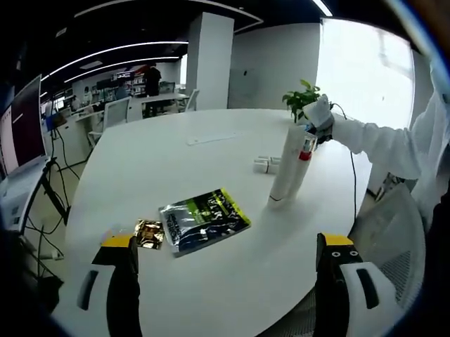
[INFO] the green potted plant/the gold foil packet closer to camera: gold foil packet
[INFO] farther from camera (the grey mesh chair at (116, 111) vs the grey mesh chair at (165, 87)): grey mesh chair at (165, 87)
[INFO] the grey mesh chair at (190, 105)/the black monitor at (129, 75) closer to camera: grey mesh chair
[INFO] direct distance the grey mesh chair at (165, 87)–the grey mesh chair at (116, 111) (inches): 95.7
